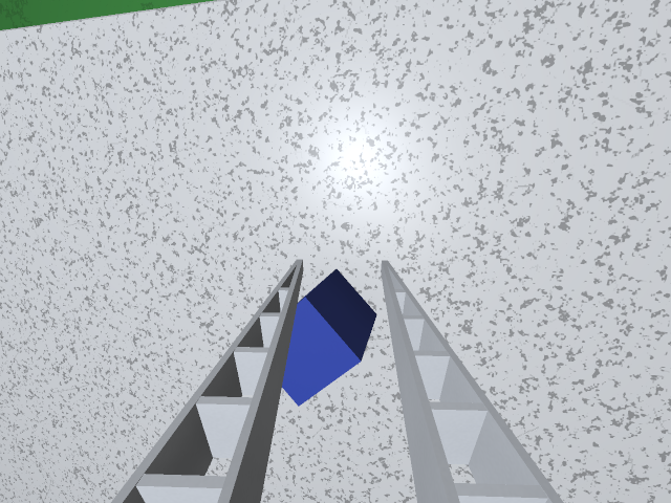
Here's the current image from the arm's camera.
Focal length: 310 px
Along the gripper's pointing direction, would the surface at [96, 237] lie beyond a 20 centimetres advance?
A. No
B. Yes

A

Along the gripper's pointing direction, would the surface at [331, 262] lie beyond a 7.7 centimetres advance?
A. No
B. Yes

A

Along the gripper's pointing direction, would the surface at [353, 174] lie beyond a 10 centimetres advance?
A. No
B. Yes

A

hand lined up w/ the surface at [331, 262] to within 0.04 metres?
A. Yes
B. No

A

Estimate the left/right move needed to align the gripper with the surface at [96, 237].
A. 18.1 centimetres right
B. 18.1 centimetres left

B

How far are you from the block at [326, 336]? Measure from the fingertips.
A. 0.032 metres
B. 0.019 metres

A

